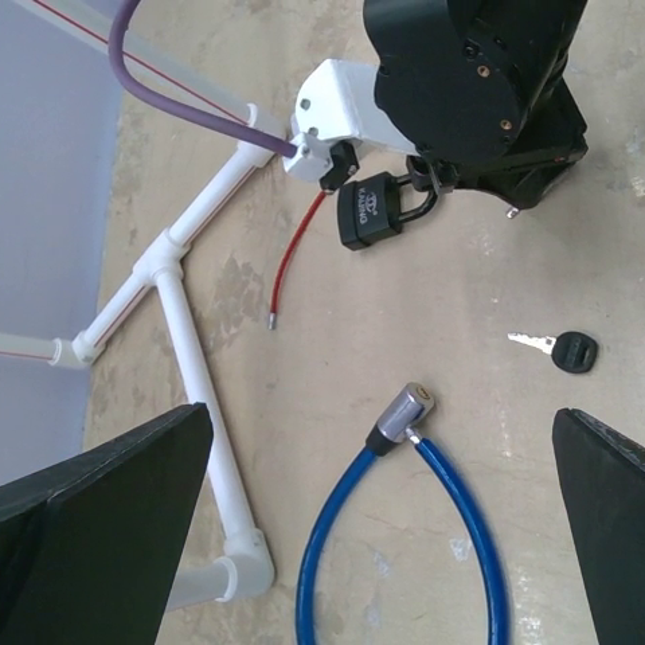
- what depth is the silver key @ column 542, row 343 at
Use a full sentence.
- Relative to the camera, the silver key @ column 542, row 343 sits at a depth of 0.391 m.
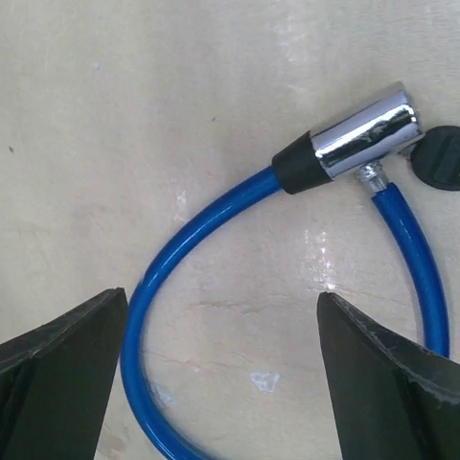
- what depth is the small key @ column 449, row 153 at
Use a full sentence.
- Relative to the camera, the small key @ column 449, row 153 sits at a depth of 0.171 m.
